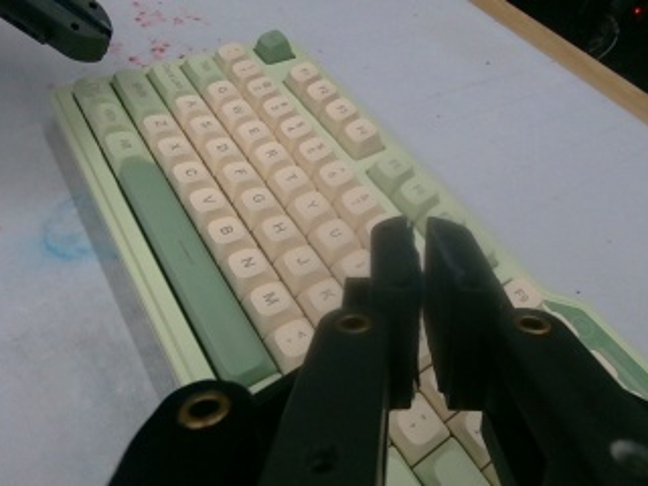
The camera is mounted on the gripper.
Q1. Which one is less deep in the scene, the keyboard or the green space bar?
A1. the green space bar

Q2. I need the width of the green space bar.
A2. 18 mm

